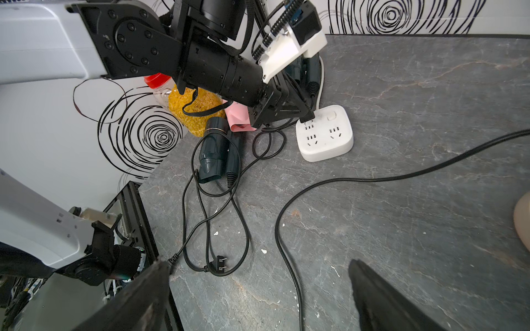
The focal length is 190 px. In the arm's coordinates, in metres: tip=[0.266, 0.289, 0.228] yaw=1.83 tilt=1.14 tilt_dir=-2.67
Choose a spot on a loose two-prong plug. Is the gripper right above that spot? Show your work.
Loose two-prong plug: pixel (219, 263)
Spot straight below the gripper: (326, 295)
Offset right in the picture ≈ -0.179 m
Offset up in the picture ≈ 0.047 m
Picture right, in the arm's axes = (cos(yaw), sin(yaw)) = (cos(1.83), sin(1.83)) = (-0.256, 0.967)
Picture up, in the arm's axes = (-sin(yaw), cos(yaw)) = (-0.967, -0.256)
Move = offset right * picture right + offset up * picture up = -0.179 * (-0.256, 0.967) + 0.047 * (-0.967, -0.256) = (0.000, -0.185) m
Goal = tip + move = (0.266, 0.289) + (0.000, -0.185) = (0.266, 0.104) m
Distance to move = sqrt(0.000^2 + (-0.185)^2) = 0.185 m
Lined up (within 0.02 m)? 0.185 >= 0.02, so no
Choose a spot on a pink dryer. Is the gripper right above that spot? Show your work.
Pink dryer: pixel (238, 117)
Spot straight below the gripper: (326, 295)
Offset right in the picture ≈ -0.133 m
Offset up in the picture ≈ 0.341 m
Picture right, in the arm's axes = (cos(yaw), sin(yaw)) = (cos(1.83), sin(1.83)) = (-0.256, 0.967)
Picture up, in the arm's axes = (-sin(yaw), cos(yaw)) = (-0.967, -0.256)
Move = offset right * picture right + offset up * picture up = -0.133 * (-0.256, 0.967) + 0.341 * (-0.967, -0.256) = (-0.296, -0.216) m
Goal = tip + move = (0.266, 0.289) + (-0.296, -0.216) = (-0.030, 0.073) m
Distance to move = sqrt((-0.296)^2 + (-0.216)^2) = 0.366 m
Lined up (within 0.02 m)? 0.366 >= 0.02, so no
